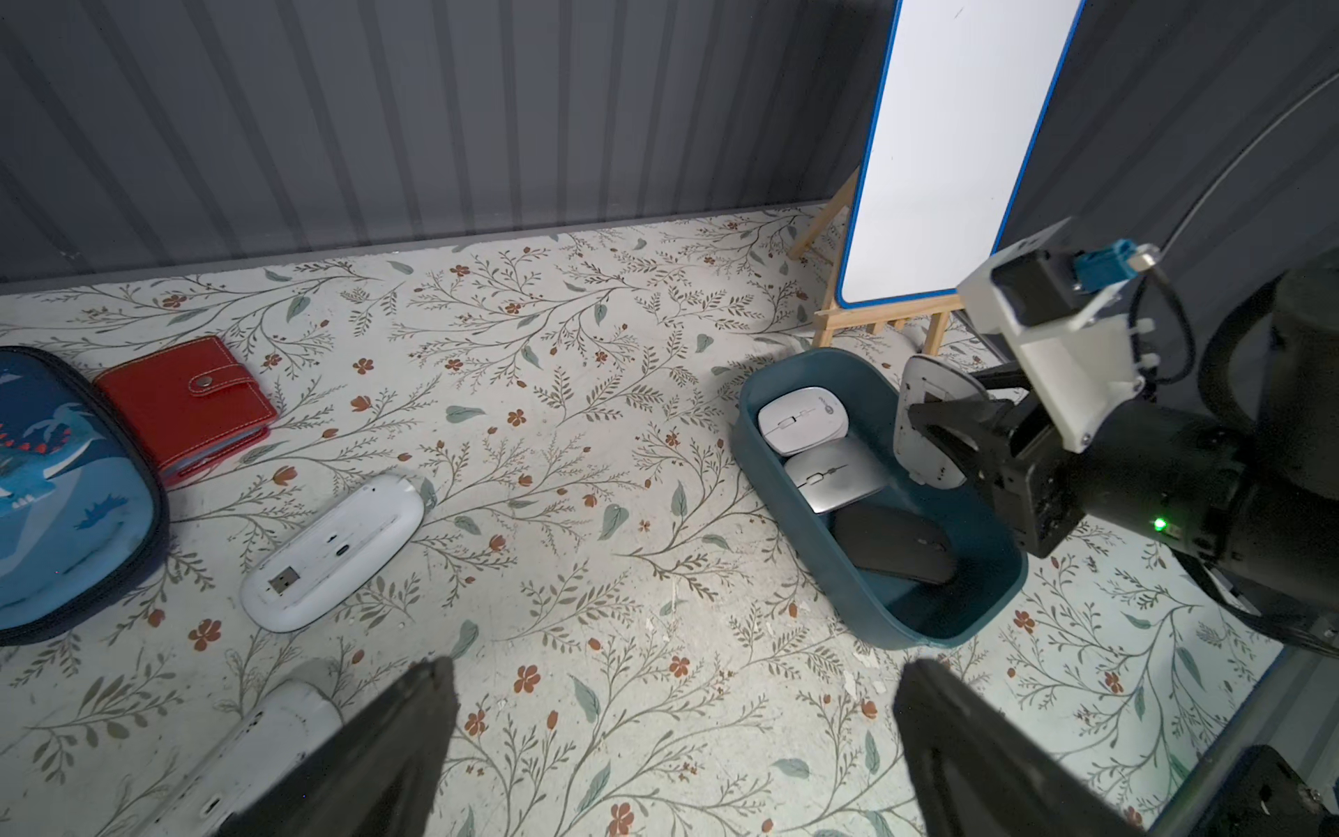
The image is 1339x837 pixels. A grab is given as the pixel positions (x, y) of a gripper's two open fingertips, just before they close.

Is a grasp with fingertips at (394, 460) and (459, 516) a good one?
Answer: No

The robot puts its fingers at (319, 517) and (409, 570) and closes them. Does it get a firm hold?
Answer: Yes

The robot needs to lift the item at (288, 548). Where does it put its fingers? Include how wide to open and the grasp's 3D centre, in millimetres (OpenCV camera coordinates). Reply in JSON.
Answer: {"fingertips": [[298, 522], [400, 591]], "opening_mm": 90, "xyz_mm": [-222, 91, 325]}

